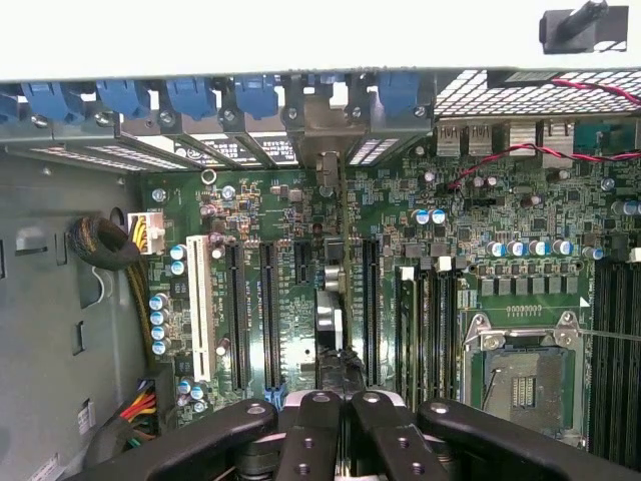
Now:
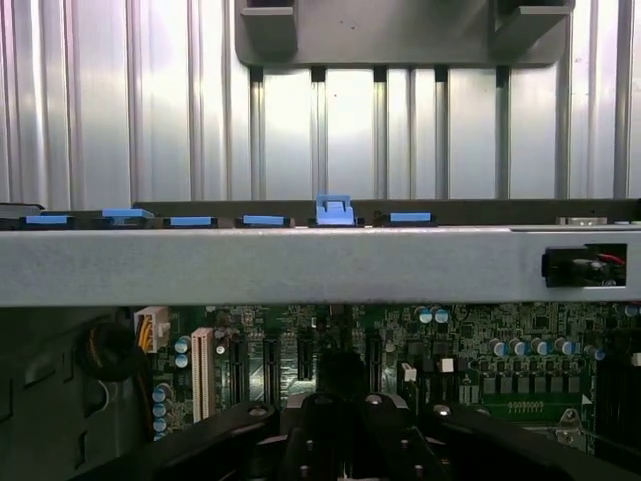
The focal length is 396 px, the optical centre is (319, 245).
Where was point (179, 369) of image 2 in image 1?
[175, 277]
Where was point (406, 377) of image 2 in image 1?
[403, 276]
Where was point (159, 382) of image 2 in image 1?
[156, 292]
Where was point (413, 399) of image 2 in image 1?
[410, 299]
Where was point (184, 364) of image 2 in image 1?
[180, 271]
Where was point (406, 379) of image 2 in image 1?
[403, 278]
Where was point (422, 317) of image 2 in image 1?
[419, 218]
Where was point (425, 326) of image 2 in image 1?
[422, 229]
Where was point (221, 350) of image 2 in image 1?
[217, 254]
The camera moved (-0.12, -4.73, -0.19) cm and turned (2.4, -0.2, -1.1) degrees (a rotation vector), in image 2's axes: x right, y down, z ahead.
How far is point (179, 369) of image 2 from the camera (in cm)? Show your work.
Same point in image 1: (175, 277)
Lens distortion: small
With the camera's turn undone = (175, 277) rotated by (-2.4, 0.2, 1.1) degrees = (175, 291)
Parallax in y = 291 − 369 = -78 px
Pixels from centre = 291 − 245 = 46 px
Depth = (focal length × move down − pixels from centre × move ahead) ÷ parallax = (396 × (-4.73) − 46 × (-0.19)) ÷ (-78) = (-1873.08 − (-8.74)) ÷ (-78) = -1864.34 ÷ (-78) = 23.9 cm
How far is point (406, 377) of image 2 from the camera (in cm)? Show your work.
Same point in image 1: (403, 276)
Lens distortion: small
With the camera's turn undone = (403, 276) rotated by (-2.4, 0.2, 1.1) degrees = (404, 294)
Parallax in y = 294 − 377 = -83 px
Pixels from centre = 294 − 245 = 49 px
Depth = (focal length × move down − pixels from centre × move ahead) ÷ parallax = (396 × (-4.73) − 49 × (-0.19)) ÷ (-83) = (-1873.08 − (-9.31)) ÷ (-83) = -1863.77 ÷ (-83) = 22.5 cm
